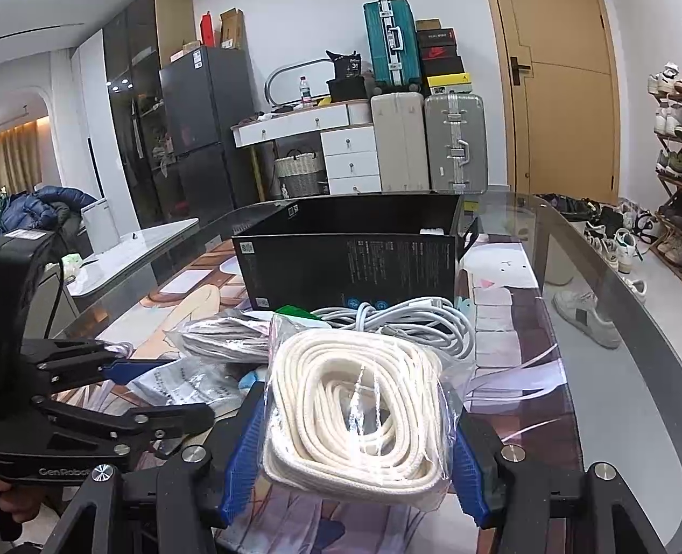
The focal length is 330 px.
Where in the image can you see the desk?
[660,366]

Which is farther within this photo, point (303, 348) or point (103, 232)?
point (103, 232)

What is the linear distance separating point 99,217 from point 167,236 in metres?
0.448

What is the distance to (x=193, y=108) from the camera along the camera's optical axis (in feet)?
6.685

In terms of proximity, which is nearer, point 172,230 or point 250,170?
point 172,230

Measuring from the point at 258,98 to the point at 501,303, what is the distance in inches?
104.92

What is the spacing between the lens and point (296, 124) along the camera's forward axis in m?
1.966

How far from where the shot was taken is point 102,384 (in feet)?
0.728

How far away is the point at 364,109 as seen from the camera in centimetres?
184.6

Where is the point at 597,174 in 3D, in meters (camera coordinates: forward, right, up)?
(1.853, 1.913, 0.832)

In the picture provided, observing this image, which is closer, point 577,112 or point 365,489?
point 365,489

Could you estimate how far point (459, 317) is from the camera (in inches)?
7.08

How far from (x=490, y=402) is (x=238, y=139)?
239.6 centimetres

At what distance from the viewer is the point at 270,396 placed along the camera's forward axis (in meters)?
0.106

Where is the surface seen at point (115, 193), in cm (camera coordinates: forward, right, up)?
(269.2, -225.7, 89.2)

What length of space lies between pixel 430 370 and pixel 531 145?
249.0 centimetres

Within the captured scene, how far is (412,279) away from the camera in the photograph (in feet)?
0.717

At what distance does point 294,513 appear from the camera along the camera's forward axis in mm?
121
